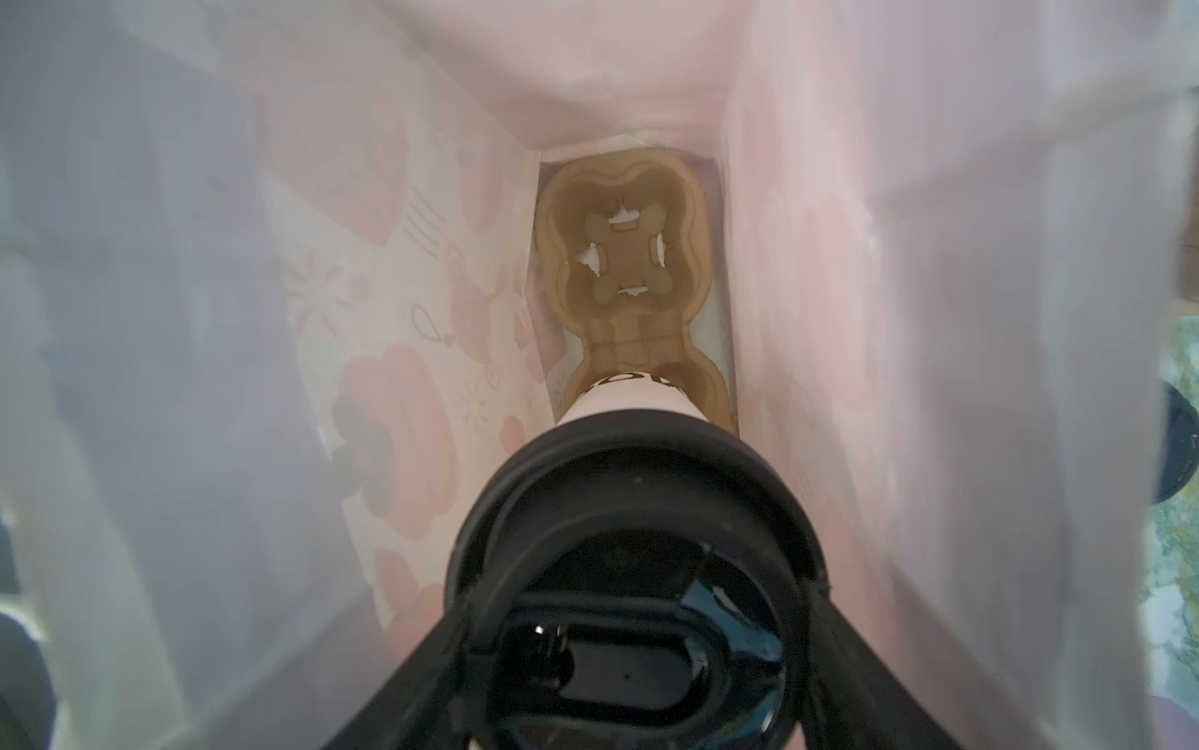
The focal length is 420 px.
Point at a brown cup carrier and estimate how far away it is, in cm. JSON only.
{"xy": [623, 260], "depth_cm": 29.7}
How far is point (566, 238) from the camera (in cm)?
26.0
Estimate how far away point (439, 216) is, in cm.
15.5
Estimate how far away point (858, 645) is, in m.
0.069
